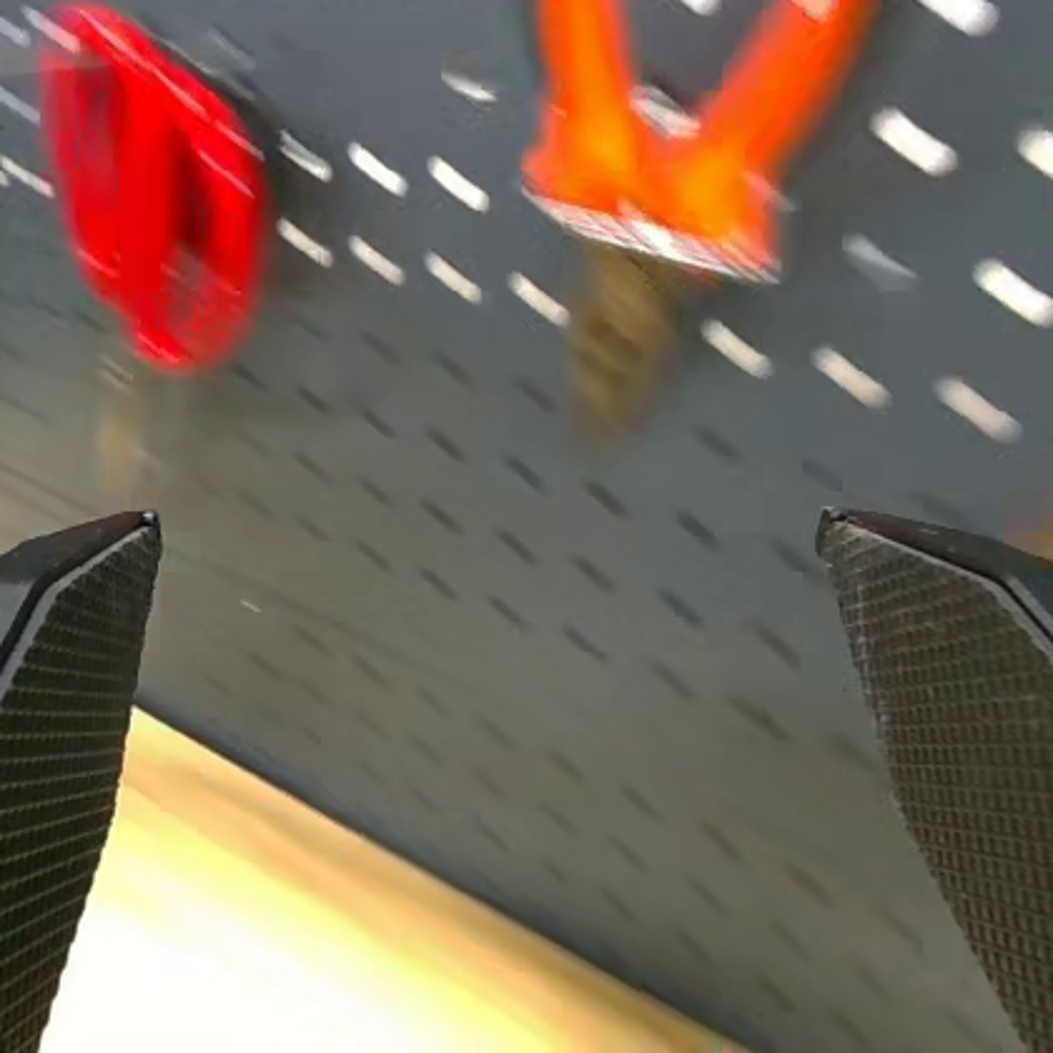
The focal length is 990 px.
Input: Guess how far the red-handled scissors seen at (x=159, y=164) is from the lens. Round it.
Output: 0.26 m
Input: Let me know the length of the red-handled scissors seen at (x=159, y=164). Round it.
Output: 0.10 m
